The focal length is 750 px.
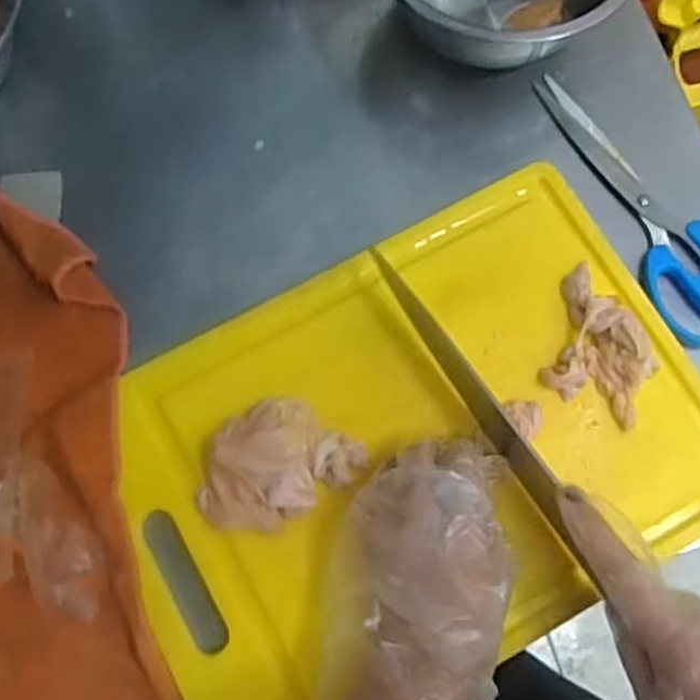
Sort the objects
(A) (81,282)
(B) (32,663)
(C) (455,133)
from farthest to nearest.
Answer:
(C) (455,133) > (A) (81,282) > (B) (32,663)

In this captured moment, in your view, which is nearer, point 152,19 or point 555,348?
point 555,348

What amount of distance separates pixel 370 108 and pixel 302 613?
0.328 m

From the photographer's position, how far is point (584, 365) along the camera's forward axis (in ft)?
1.448

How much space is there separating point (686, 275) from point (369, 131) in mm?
225

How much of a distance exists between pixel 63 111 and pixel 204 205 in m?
0.120

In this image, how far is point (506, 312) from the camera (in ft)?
1.511

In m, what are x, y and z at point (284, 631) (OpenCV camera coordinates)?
(-0.036, 0.154, 0.404)

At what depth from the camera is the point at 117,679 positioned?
405mm

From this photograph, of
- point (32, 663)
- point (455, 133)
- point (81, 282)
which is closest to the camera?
point (32, 663)

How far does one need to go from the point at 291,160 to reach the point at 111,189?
11.9 cm

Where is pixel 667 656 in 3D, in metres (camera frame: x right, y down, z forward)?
(0.143, 0.138, 0.333)

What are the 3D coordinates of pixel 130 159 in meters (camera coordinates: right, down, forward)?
(-0.147, -0.127, 0.507)

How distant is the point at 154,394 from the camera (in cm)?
44.0

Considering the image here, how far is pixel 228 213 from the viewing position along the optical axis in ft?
1.615

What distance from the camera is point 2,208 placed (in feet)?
1.534

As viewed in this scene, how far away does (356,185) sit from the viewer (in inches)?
19.57

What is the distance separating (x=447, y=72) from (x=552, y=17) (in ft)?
0.270

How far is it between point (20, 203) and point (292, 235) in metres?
0.170

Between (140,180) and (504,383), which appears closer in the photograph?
(504,383)

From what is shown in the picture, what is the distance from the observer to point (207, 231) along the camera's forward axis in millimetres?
487

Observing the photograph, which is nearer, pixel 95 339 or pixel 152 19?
pixel 95 339

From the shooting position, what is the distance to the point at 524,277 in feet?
1.535
